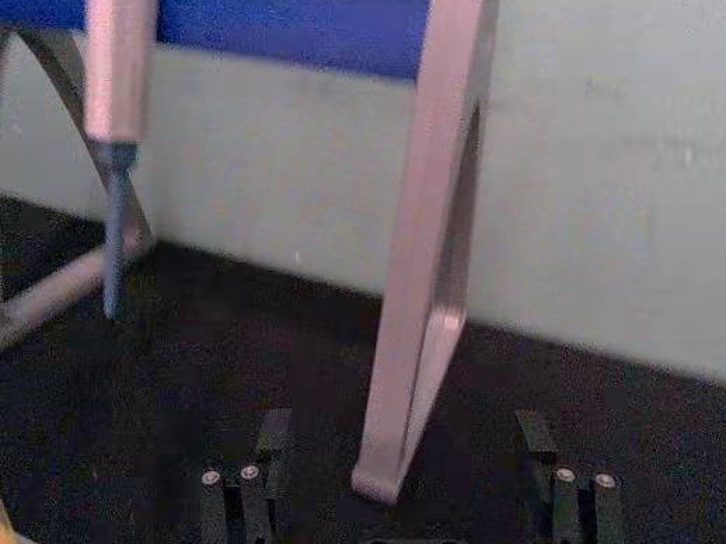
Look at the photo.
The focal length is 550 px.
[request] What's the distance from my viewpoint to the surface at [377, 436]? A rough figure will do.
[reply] Its depth is about 29 cm.
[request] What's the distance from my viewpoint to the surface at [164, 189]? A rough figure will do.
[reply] Its depth is about 48 cm.
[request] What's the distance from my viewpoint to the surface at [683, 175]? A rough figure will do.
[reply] Its depth is about 33 cm.
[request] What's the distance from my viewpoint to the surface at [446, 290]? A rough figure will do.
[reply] Its depth is about 39 cm.
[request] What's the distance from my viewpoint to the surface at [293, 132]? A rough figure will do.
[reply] Its depth is about 41 cm.
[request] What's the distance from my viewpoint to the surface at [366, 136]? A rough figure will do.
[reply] Its depth is about 39 cm.
